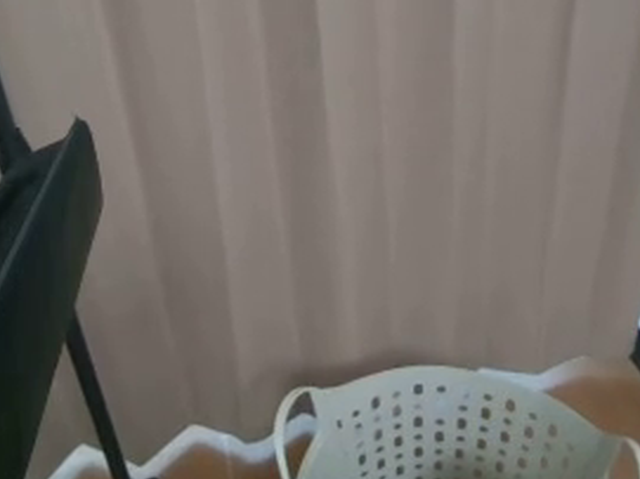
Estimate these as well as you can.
How long would a straight line from pixel (286, 451) to pixel (539, 97) be? (Unit: metres)
=> 0.780 metres
Could you estimate how far pixel (116, 180) is from the camera? (Unit: metres)
=> 1.103 metres
Is pixel (539, 97) less than 0.7 metres out from the lens? Reply YES or NO.
=> NO
If I'm looking through this camera, how far away is pixel (64, 463)? (Unit: metres)
=> 1.436 metres
What distance is pixel (619, 135) from the camera at? (Unit: metres)
=> 1.244 metres
Estimate how far from the lens pixel (239, 263) is. (Unit: metres)
=> 1.195 metres
Pixel (286, 451) — depth? (Unit: metres)
=> 1.442 metres
How far is pixel (216, 182) from where the picture was taken? (Unit: metres)
=> 1.099 metres
